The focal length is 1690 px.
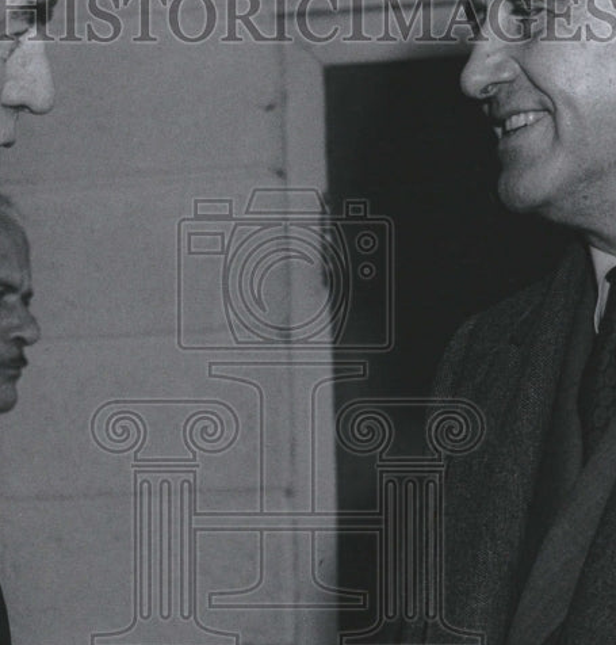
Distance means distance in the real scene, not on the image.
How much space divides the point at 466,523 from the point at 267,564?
0.17m

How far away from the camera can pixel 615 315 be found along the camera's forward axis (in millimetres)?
1430

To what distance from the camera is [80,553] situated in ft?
4.62

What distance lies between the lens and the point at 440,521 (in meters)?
1.42

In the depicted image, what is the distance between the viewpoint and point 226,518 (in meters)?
1.41

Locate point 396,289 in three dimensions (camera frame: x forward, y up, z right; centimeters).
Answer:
(144, 3, 7)

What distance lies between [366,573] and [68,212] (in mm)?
396

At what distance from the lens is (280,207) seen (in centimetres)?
144

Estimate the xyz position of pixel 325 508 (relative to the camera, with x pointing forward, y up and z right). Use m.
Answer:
(1.41, -0.16, 0.01)

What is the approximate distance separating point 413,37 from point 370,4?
5 cm

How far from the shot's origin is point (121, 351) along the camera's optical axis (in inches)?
56.0

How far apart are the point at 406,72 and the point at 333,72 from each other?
0.06 meters

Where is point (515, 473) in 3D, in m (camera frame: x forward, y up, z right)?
(1.43, -0.13, 0.17)

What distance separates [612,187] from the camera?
4.68 ft

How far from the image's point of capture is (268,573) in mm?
1409

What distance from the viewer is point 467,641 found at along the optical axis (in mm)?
1403

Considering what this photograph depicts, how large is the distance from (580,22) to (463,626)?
0.51 metres

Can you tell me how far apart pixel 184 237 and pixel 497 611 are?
409 millimetres
